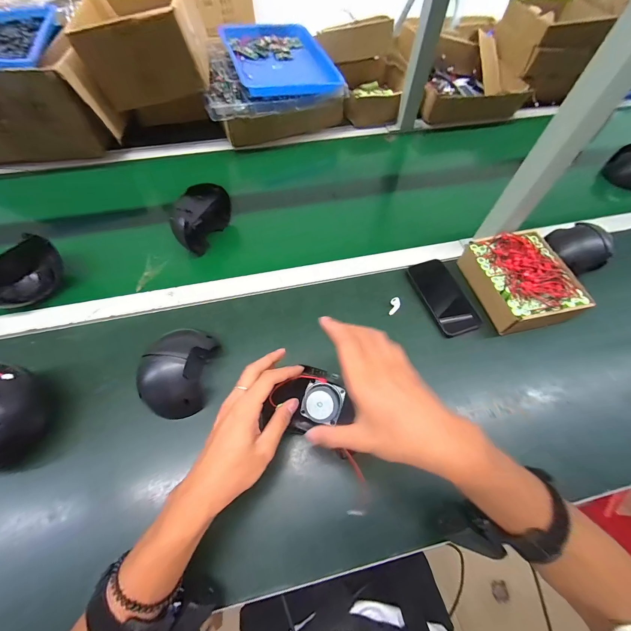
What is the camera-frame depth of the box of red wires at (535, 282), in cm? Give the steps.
Opposite edges: (498, 234), (552, 324)
Physical size parallel to the image plane ≈ 18.0 cm
Size in the image = √((552 - 498)² + (324 - 234)²) = 105 px
Focal length ≈ 290 px
Depth = focal length × physical size / size in the image = 290 × 18.0 / 105 = 49.7 cm
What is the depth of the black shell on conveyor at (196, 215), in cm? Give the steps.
Opposite edges: (223, 187), (178, 242)
Physical size parallel to the image plane ≈ 13.1 cm
Size in the image = √((223 - 178)² + (242 - 187)²) = 71 px
Depth = focal length × physical size / size in the image = 290 × 13.1 / 71 = 53.5 cm
